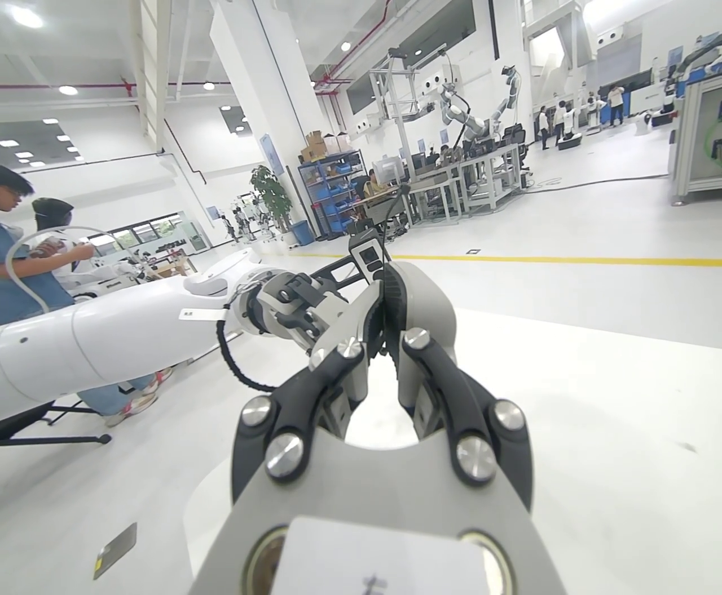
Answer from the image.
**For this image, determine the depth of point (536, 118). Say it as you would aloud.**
Eighteen feet

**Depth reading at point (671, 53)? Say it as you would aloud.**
Fourteen feet

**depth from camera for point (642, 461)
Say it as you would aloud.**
One foot

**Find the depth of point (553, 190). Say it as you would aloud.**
Twelve feet

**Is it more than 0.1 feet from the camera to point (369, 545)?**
Yes

